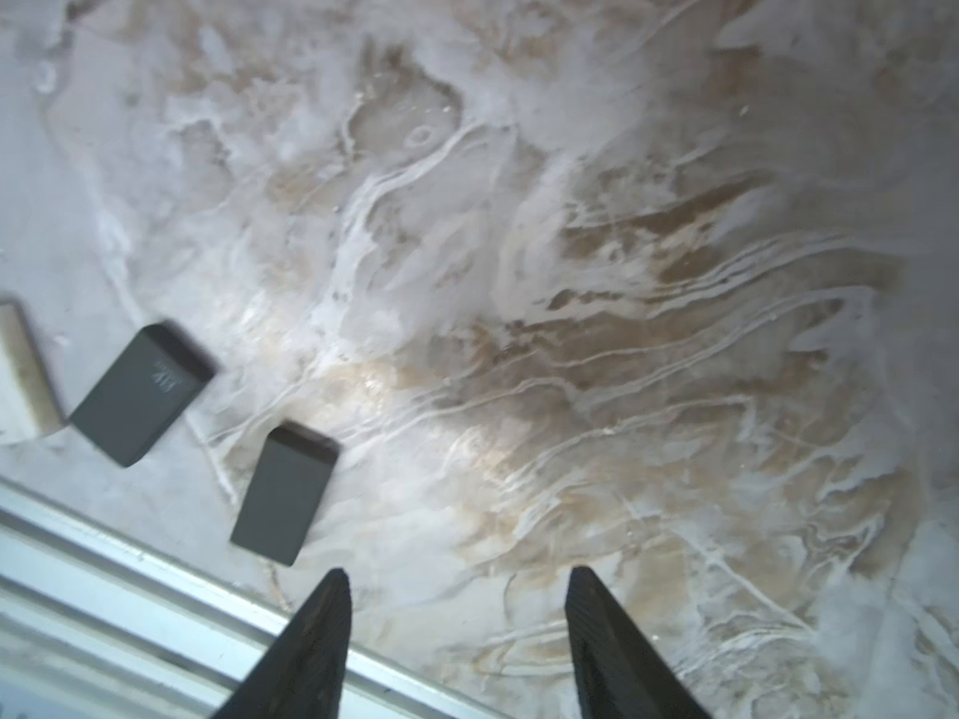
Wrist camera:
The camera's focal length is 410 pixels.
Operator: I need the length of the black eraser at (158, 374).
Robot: 1.8 inches.
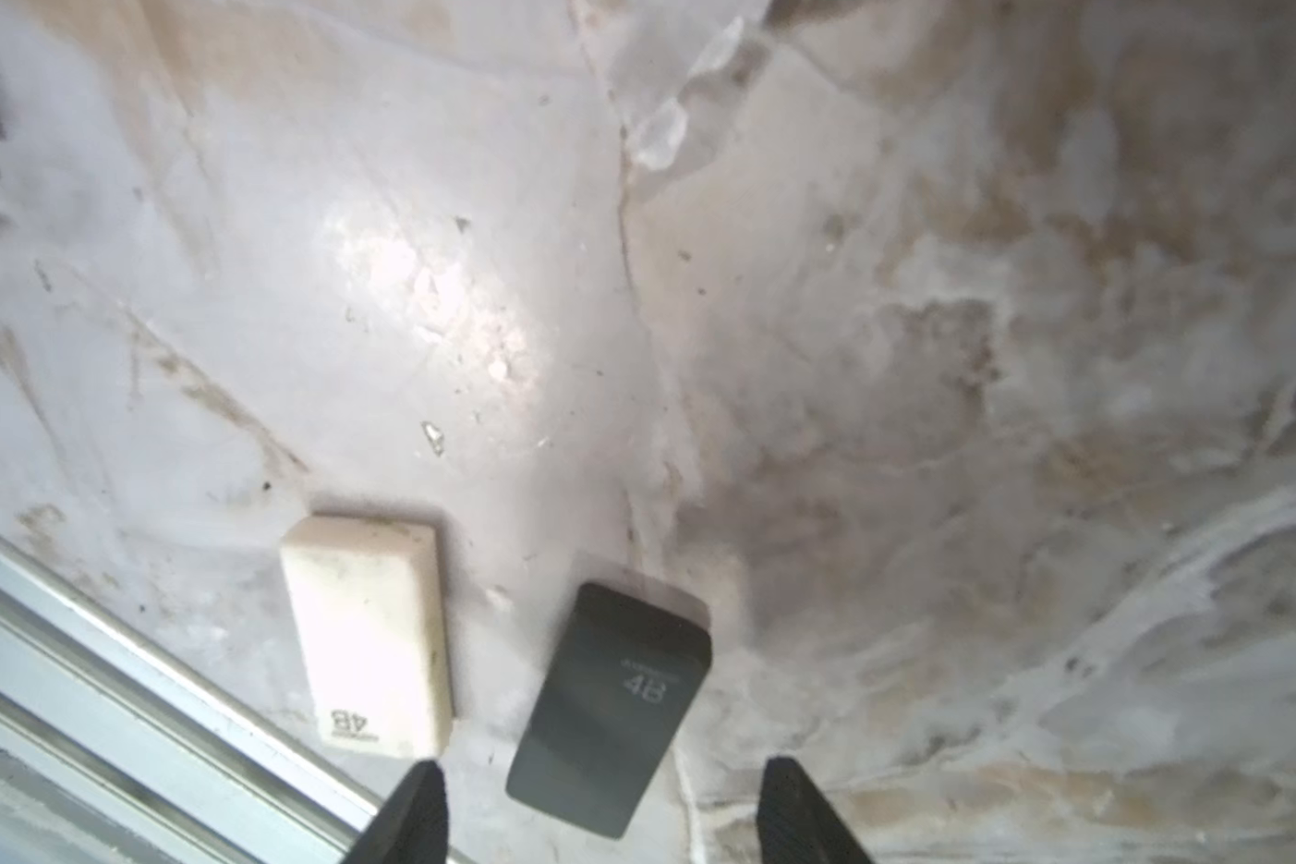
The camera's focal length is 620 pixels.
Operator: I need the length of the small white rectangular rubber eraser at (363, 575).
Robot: 1.8 inches.
